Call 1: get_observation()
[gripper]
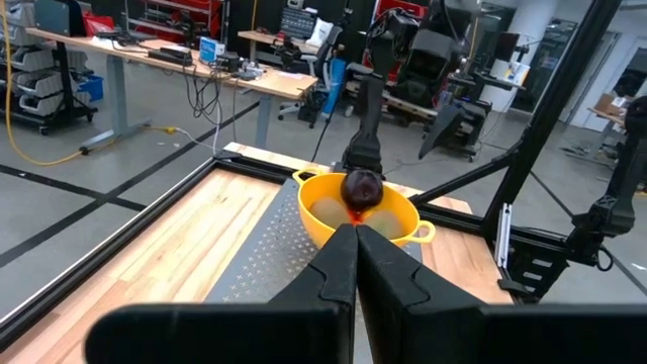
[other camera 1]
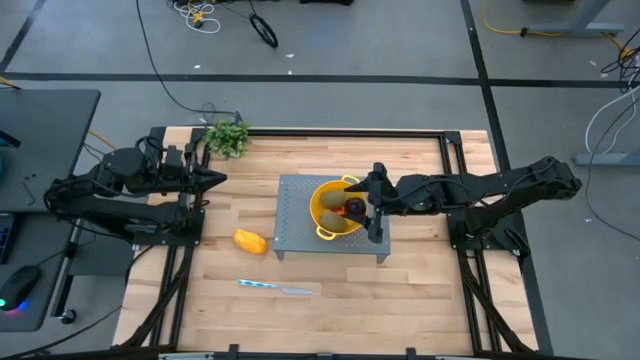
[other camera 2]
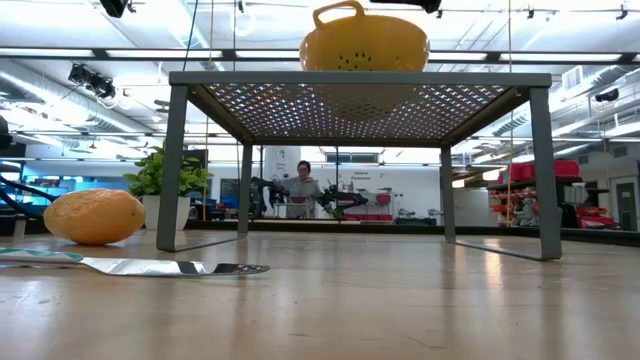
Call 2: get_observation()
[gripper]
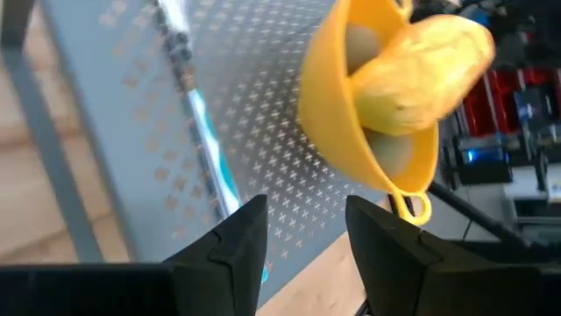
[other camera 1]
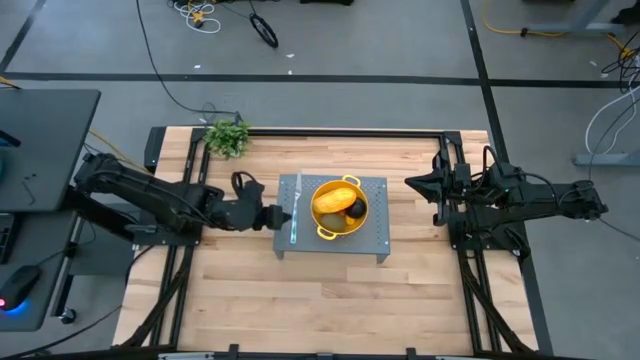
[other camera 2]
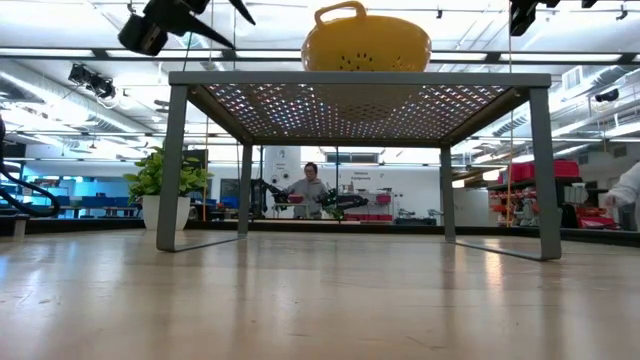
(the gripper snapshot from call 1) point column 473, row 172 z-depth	771 millimeters
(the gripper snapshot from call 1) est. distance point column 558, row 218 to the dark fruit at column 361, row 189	3408 millimeters
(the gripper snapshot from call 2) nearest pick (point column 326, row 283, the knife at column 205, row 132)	The knife at column 205, row 132
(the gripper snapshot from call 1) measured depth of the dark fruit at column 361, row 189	420 millimeters
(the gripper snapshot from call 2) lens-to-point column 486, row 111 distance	3524 millimeters
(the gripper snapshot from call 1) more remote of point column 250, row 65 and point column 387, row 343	Point column 250, row 65
